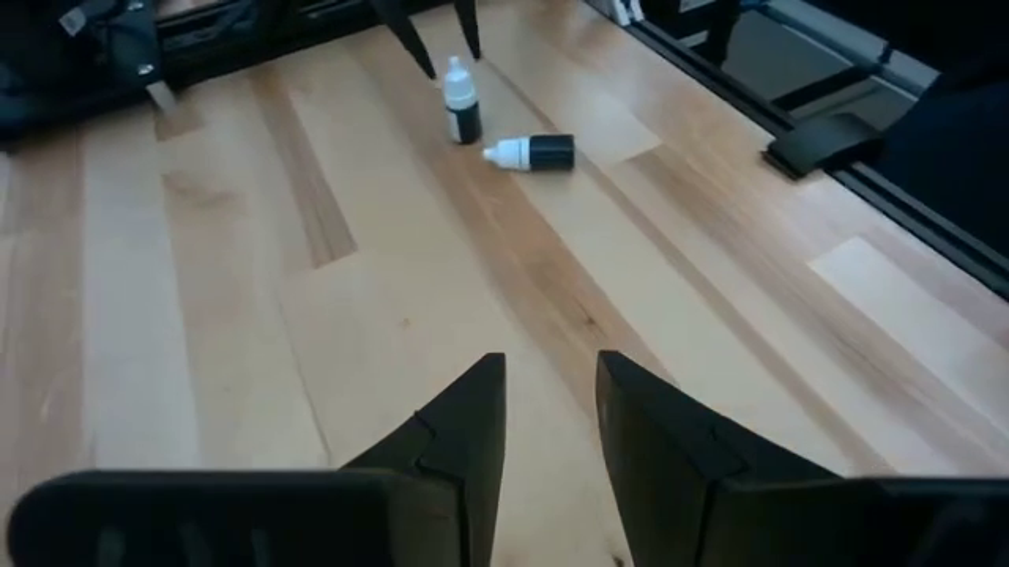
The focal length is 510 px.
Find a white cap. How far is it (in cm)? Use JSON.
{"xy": [461, 92], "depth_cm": 27.4}
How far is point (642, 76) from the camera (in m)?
0.330
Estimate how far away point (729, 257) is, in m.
0.238
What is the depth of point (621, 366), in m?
0.098
